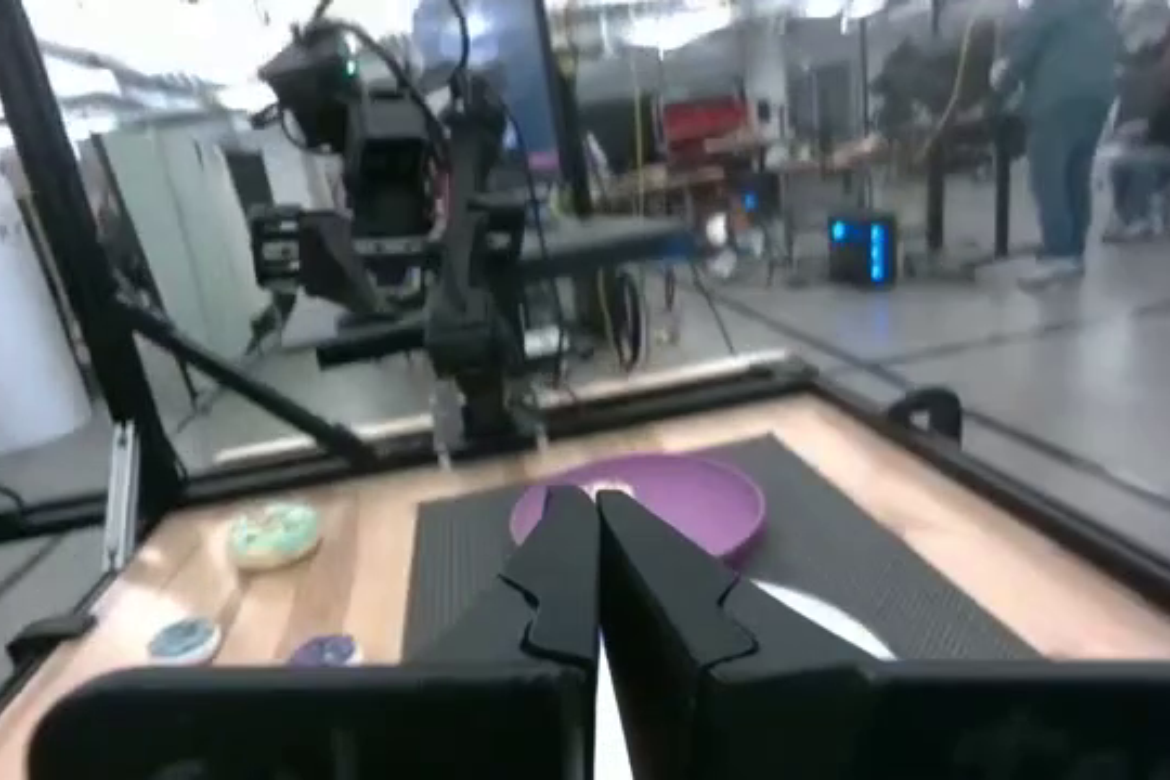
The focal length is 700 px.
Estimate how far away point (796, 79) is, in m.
3.799
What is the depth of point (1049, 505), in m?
0.481
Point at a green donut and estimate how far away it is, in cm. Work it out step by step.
Location: (276, 534)
Edge pixels: (229, 546), (320, 523)
Size in pixels = √((320 − 229)² + (546 − 523)²) = 94 px
True size ≈ 7.8 cm
Depth = focal length × true size ÷ size in pixels = 700 × 7.8 ÷ 94 = 58.1 cm
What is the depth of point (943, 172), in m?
3.711
